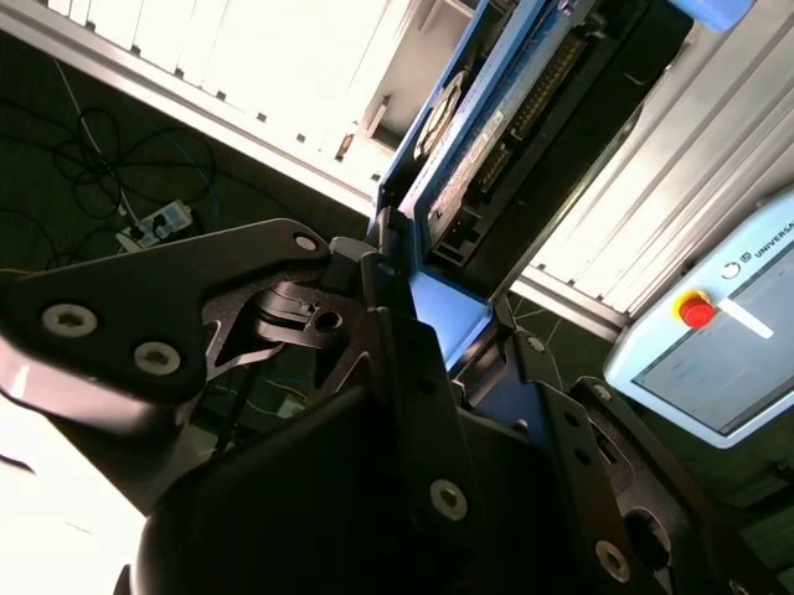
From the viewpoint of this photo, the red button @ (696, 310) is 47.8 centimeters away.
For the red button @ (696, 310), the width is 3.0 centimeters.
